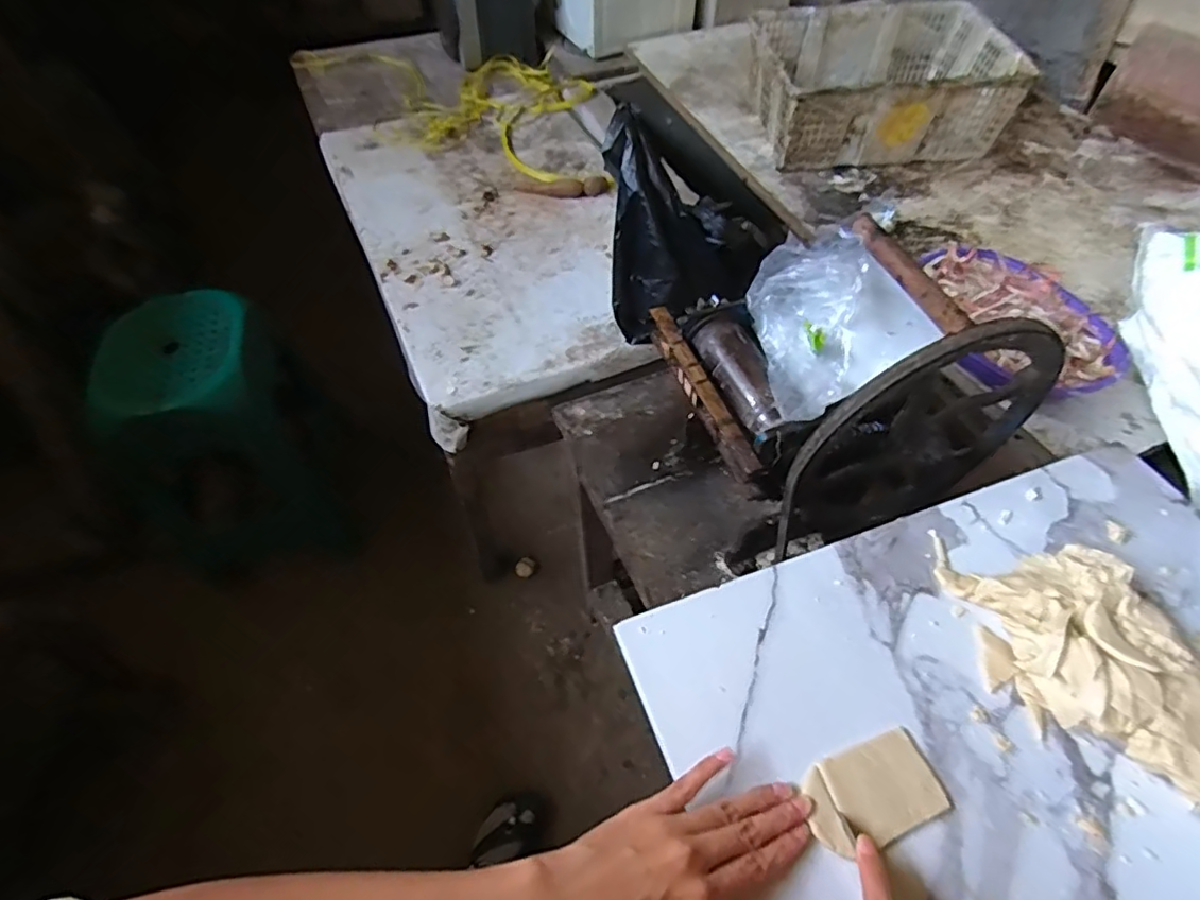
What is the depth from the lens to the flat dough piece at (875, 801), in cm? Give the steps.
Edge pixels: (811, 831), (928, 763)
Real size across the line of sight ≈ 8.5 cm
Size in the image = √((928 - 811)² + (831 - 763)²) = 135 px
Focal length ≈ 620 px
Distance from the camera = focal length × real size / size in the image = 620 × 8.5 / 135 = 39.0 cm
